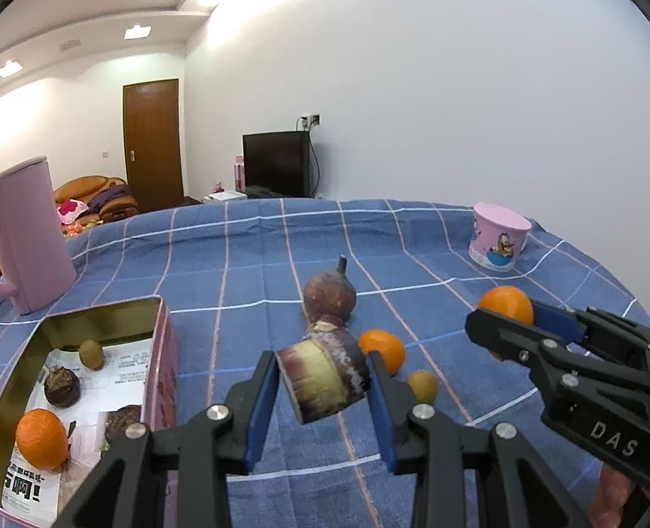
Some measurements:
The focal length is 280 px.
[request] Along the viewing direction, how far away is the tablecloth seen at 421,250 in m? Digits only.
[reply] 0.433
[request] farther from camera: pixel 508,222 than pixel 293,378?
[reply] yes
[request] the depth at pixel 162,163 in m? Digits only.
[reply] 3.576
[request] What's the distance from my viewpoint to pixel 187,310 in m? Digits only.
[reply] 0.271
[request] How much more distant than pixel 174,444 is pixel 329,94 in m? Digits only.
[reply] 1.386
